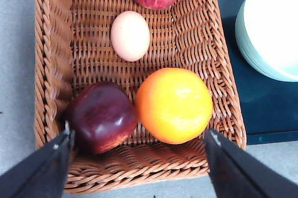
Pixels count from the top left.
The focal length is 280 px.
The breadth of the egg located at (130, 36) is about 4.3 centimeters.
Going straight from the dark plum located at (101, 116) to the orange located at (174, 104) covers 7.0 centimeters.
